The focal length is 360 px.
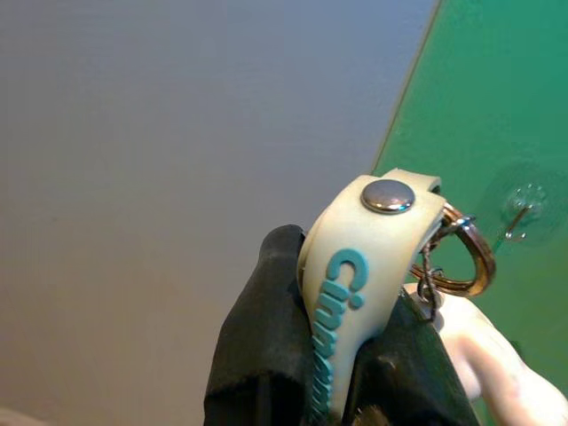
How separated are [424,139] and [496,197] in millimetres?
66

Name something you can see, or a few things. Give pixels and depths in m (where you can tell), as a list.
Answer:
- bronze ring [461, 259]
- cream strap [359, 284]: 0.058 m
- metal snap [388, 196]: 0.062 m

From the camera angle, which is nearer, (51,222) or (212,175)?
(212,175)

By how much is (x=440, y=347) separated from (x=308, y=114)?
20.7 cm

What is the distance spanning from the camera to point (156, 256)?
360 mm

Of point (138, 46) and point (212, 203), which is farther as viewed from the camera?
point (212, 203)

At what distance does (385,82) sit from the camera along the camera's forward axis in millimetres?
226

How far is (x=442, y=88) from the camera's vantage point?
0.710ft

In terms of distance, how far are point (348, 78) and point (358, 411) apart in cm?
20.8

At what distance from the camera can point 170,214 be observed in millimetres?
325

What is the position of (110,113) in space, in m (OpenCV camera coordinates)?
(-0.137, -0.077, 0.279)

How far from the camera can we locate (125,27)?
9.45 inches

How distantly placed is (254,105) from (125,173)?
0.135 meters

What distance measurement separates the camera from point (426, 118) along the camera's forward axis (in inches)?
9.00

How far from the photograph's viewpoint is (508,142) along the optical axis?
22.5cm

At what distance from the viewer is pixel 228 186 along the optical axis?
0.295m

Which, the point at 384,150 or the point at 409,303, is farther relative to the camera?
the point at 384,150

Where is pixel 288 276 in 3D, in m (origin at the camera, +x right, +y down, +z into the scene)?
(0.000, 0.012, 0.069)
